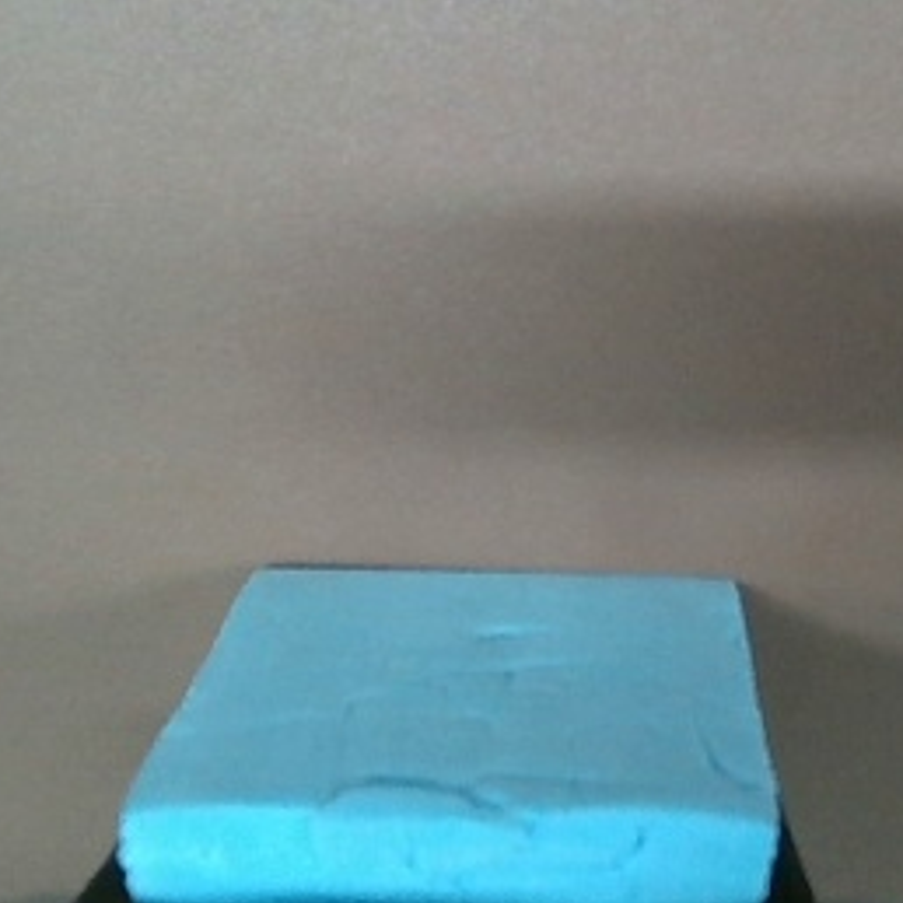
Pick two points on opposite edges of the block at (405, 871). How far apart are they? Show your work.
True size ≈ 5.9 cm
Endpoints: (127, 871), (771, 871)
Apparent size = 771 - 127 = 644 px
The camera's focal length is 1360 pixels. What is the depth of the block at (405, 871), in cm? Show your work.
Distance from the camera = focal length · true size / apparent size = 1360 · 5.9 / 644 = 12.5 cm
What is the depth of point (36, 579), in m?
0.190
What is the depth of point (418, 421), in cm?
18.0
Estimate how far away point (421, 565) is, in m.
0.184
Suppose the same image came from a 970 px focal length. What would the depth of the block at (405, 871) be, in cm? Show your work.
Distance from the camera = focal length · true size / apparent size = 970 · 5.9 / 644 = 8.9 cm
